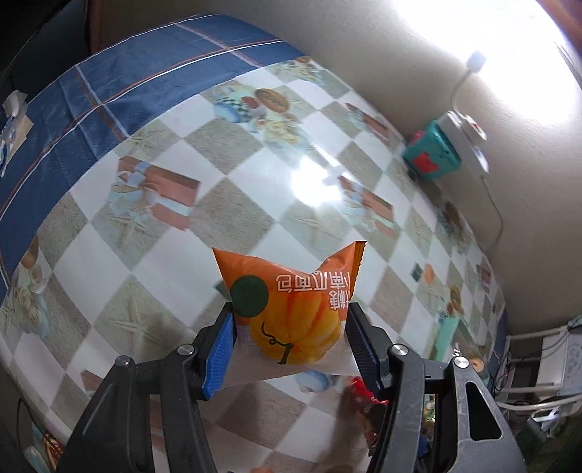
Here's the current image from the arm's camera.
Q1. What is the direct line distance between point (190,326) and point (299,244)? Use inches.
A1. 5

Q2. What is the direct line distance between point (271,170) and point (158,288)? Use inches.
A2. 6

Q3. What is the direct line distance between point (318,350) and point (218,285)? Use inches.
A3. 4

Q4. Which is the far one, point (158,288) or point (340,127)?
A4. point (340,127)

